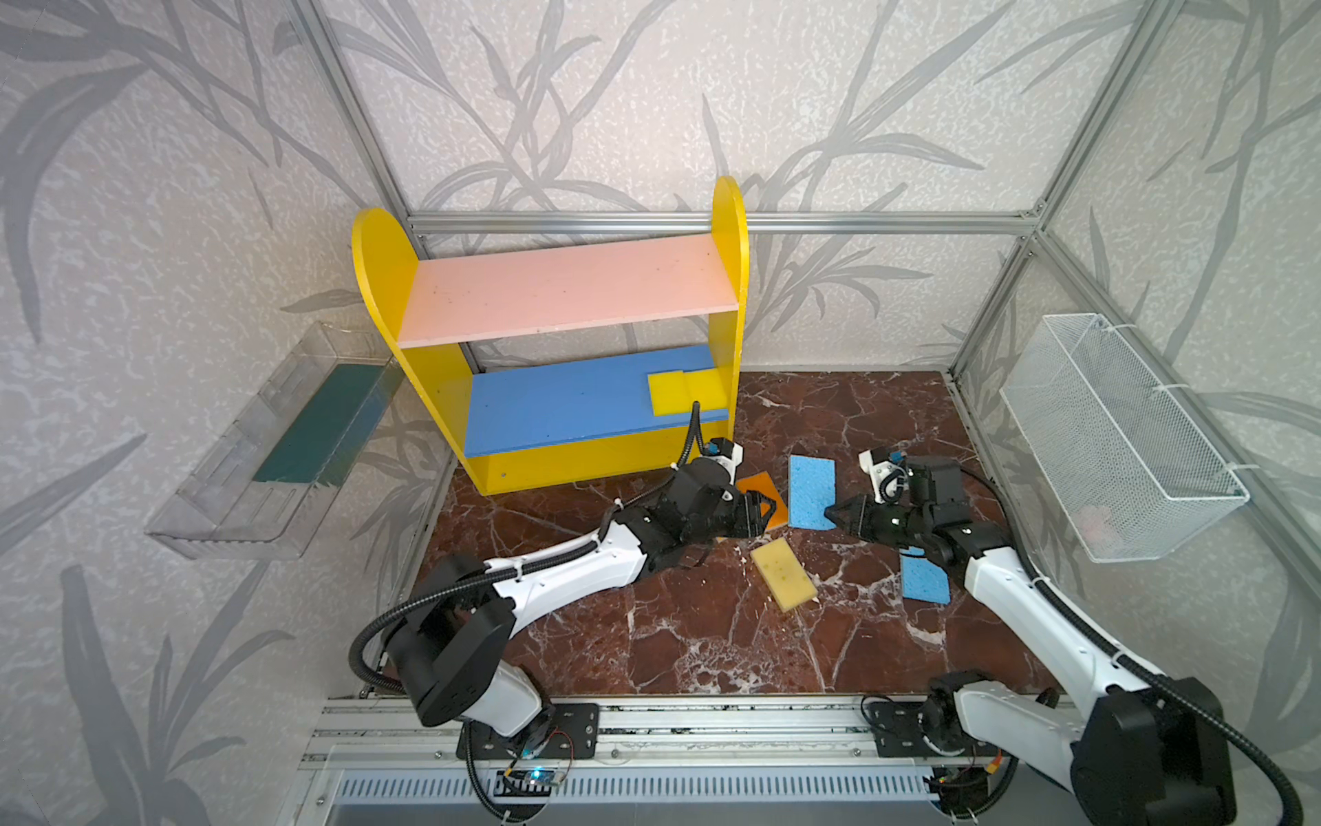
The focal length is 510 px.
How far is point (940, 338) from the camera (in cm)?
121.6
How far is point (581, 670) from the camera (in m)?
0.81
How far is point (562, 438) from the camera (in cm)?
93.6
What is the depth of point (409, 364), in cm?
73.5
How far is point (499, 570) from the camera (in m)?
0.47
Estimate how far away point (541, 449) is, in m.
0.94
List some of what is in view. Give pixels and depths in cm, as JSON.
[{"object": "yellow sponge", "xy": [670, 396], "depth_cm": 96.3}, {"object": "white wire mesh basket", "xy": [1110, 479], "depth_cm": 80.0}, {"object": "pale yellow sponge", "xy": [777, 568], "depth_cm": 90.2}]
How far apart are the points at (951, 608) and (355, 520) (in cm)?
102.8
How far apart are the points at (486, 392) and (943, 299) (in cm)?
99.8
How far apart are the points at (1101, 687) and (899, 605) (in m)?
0.46
